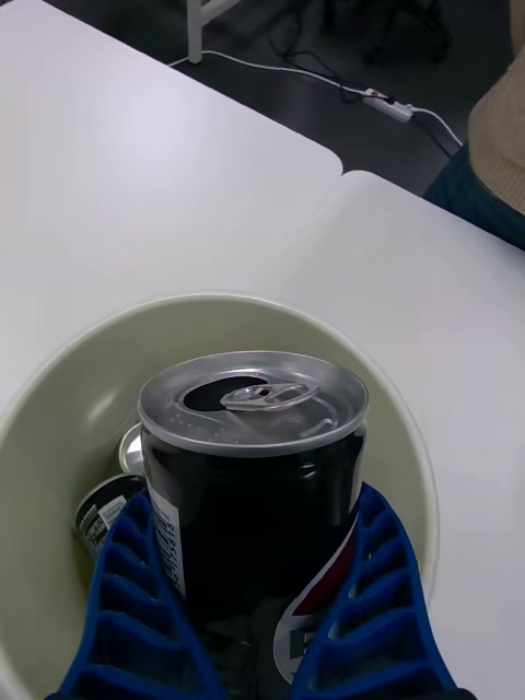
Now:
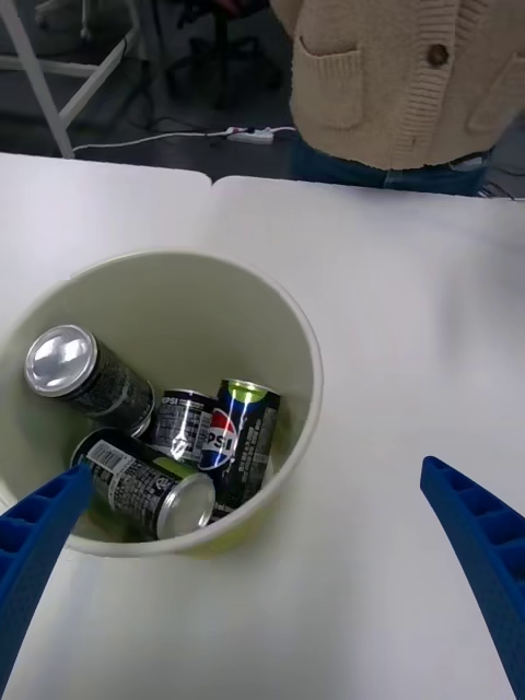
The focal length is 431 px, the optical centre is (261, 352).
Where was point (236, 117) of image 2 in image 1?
[383, 79]
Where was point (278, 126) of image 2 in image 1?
[422, 107]
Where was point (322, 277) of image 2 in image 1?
[426, 336]
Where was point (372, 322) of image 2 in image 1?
[463, 415]
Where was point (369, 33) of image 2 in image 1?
out of view
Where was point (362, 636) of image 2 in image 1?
out of view
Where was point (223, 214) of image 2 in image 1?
[344, 216]
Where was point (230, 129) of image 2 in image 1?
[369, 91]
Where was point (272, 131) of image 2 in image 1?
[413, 110]
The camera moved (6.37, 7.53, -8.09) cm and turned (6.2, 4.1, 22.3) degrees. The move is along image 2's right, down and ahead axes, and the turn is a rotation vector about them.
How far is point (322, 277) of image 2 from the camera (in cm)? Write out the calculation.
Same point in image 1: (426, 336)
Lens distortion: small
Corrected for the turn = (426, 336) rotated by (-6.2, -4.1, -22.3) degrees = (383, 327)
Parallax in x = 383 − 322 = 61 px
Pixels from centre = 383 − 261 = 122 px
Depth = (focal length × move right − pixels from centre × move ahead) ÷ parallax = (431 × 6.37 − 122 × (-8.09)) ÷ 61 = (2745.47 − (-986.98)) ÷ 61 = 3732.45 ÷ 61 = 61.2 cm
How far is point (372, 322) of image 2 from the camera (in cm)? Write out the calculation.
Same point in image 1: (463, 415)
Lens distortion: small
Corrected for the turn = (463, 415) rotated by (-6.2, -4.1, -22.3) degrees = (447, 385)
Parallax in x = 447 − 372 = 75 px
Pixels from centre = 447 − 261 = 186 px
Depth = (focal length × move right − pixels from centre × move ahead) ÷ parallax = (431 × 6.37 − 186 × (-8.09)) ÷ 75 = (2745.47 − (-1504.74)) ÷ 75 = 4250.21 ÷ 75 = 56.7 cm
